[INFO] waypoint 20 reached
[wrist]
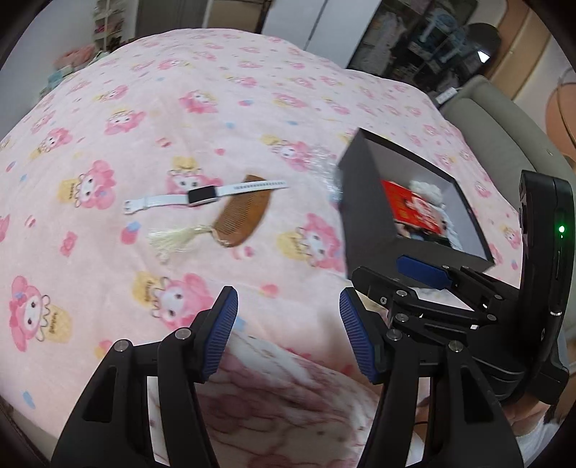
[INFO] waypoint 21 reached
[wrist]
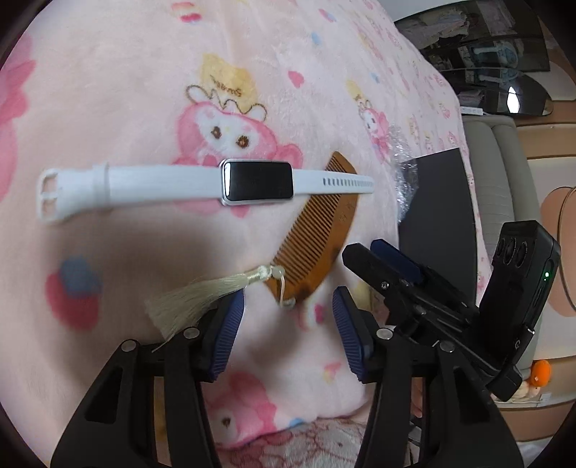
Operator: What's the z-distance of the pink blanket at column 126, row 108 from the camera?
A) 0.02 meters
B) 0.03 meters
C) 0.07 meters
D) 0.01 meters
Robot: C
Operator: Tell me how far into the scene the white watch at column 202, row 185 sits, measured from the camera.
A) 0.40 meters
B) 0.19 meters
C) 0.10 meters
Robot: C
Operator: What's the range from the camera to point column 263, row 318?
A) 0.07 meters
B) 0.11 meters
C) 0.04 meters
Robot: B
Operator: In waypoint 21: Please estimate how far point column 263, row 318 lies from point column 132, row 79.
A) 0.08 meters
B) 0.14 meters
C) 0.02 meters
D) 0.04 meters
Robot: B
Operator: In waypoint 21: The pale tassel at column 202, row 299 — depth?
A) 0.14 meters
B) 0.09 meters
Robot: B
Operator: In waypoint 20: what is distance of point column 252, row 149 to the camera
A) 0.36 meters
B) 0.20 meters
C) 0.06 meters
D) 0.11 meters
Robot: A
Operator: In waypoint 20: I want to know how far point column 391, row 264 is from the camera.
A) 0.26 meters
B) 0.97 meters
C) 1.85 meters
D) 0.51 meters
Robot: A
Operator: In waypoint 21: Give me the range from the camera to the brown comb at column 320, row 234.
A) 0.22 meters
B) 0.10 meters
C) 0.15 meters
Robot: C
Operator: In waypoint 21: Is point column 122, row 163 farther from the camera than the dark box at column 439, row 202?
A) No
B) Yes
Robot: A
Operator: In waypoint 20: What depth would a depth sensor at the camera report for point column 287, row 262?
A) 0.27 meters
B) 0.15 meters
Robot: A
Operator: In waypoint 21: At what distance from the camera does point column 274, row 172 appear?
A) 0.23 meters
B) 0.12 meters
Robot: B
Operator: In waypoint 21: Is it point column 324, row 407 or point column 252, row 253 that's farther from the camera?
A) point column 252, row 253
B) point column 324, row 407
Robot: B
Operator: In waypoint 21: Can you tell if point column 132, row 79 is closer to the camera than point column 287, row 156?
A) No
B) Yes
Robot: B
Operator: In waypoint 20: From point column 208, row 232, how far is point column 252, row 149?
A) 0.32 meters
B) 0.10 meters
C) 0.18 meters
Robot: C
